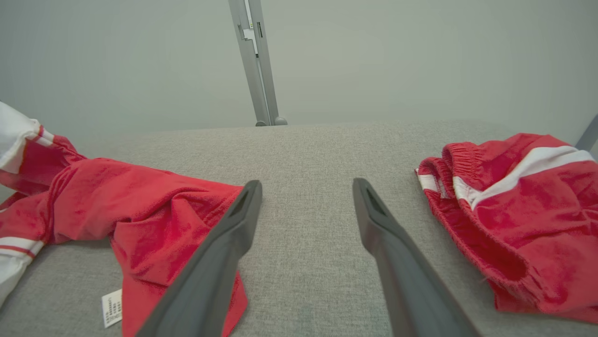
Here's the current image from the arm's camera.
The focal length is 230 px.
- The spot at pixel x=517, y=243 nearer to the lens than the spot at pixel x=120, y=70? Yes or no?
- Yes
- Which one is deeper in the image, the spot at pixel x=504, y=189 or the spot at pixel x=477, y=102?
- The spot at pixel x=477, y=102
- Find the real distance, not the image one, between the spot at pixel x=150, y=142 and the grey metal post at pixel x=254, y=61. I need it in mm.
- Approx. 367 mm
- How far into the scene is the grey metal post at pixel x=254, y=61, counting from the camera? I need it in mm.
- Approx. 632 mm
